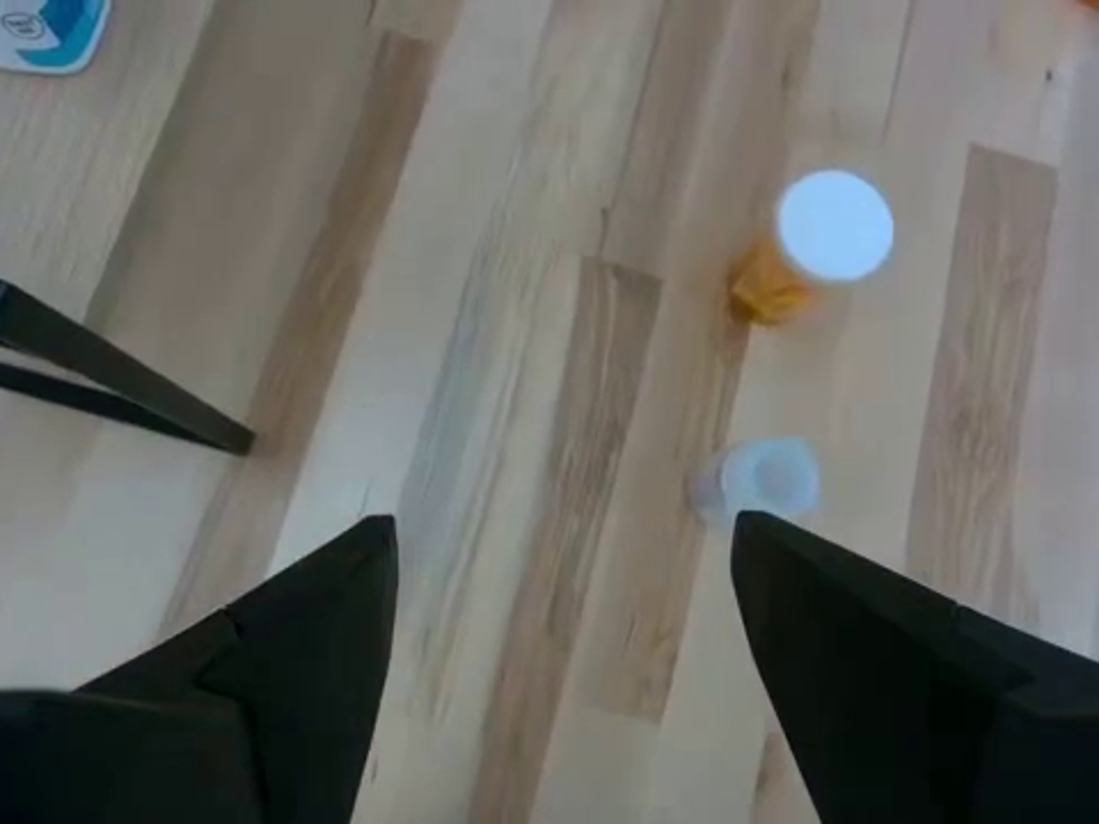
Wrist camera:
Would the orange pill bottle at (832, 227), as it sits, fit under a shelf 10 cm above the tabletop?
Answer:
Yes.
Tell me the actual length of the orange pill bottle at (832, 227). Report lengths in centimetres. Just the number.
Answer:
7.3
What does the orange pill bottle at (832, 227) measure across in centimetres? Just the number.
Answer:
3.7
